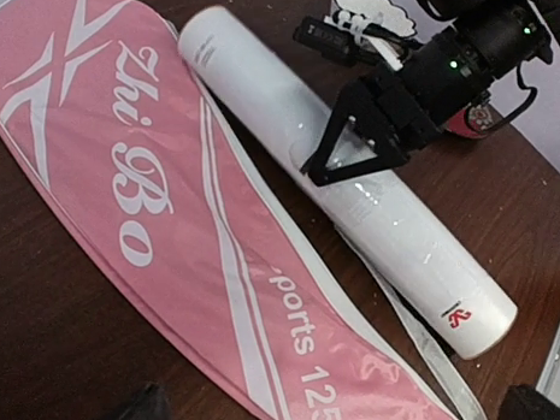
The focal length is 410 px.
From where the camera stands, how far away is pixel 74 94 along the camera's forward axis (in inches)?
13.15

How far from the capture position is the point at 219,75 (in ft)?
1.183

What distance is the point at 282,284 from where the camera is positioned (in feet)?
0.950

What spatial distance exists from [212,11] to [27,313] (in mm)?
318

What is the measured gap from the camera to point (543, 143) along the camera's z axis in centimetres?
60.6

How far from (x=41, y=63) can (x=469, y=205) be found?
1.606 ft

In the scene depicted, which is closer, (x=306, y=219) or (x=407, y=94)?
(x=407, y=94)

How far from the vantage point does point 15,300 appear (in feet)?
0.815

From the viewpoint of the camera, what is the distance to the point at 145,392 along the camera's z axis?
8.9 centimetres

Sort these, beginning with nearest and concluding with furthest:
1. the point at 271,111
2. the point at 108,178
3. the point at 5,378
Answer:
the point at 5,378, the point at 108,178, the point at 271,111

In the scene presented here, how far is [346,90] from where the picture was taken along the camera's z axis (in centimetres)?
26.7

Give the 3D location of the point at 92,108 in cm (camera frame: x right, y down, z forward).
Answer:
(-16.9, -8.8, 32.9)

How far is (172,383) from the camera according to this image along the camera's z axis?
254mm

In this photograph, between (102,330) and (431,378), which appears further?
(431,378)

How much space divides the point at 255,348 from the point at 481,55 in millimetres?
252

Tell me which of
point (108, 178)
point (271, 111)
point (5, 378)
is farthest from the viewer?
point (271, 111)

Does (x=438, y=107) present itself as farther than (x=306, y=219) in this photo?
No

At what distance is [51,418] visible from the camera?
0.707ft

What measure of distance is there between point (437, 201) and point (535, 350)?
0.197 metres

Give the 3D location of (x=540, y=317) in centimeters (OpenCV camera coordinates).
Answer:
(28.2, 12.1, 37.1)

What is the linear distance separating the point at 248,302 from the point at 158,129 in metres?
0.172

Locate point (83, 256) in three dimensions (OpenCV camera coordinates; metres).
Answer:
(-0.149, 0.035, 0.283)

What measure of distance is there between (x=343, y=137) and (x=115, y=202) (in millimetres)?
183
